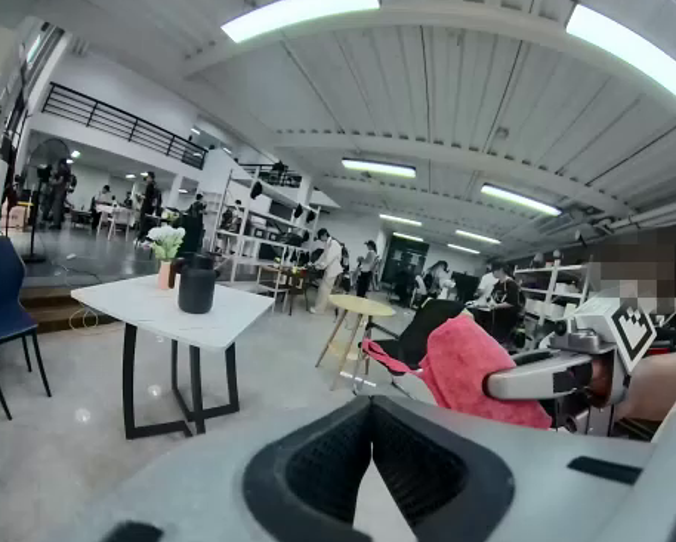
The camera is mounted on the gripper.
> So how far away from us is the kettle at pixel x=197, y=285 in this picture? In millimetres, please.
772mm
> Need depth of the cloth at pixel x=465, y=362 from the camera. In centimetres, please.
17.5cm
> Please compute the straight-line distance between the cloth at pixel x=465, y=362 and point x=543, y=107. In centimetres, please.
260.1cm
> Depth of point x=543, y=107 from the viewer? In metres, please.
1.280m
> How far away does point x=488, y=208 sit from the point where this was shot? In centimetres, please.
401.9cm
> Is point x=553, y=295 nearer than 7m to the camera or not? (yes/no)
Yes
